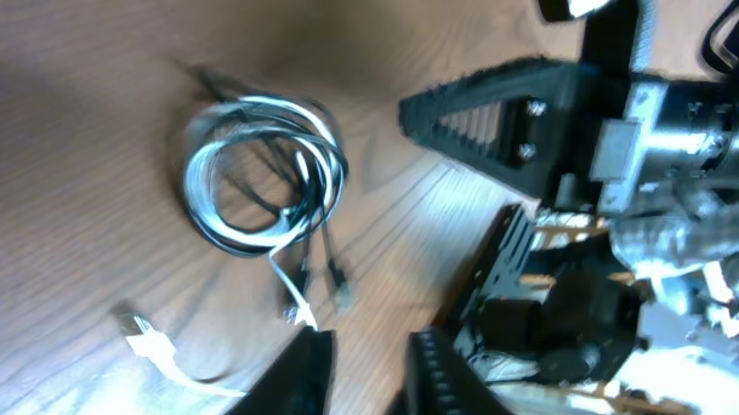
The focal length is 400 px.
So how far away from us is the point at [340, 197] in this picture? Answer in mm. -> That's 345mm.
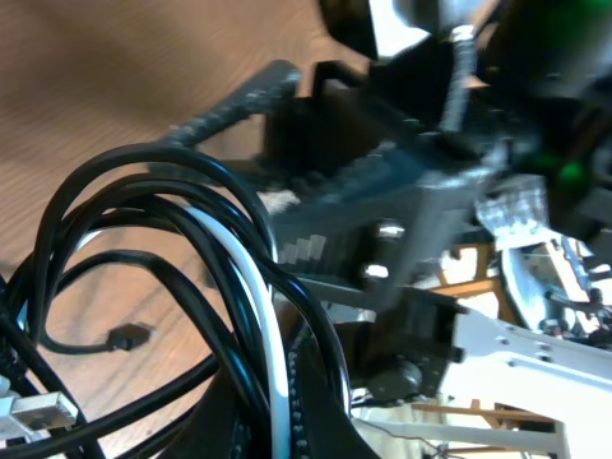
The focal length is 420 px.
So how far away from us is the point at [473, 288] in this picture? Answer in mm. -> That's 1688mm.
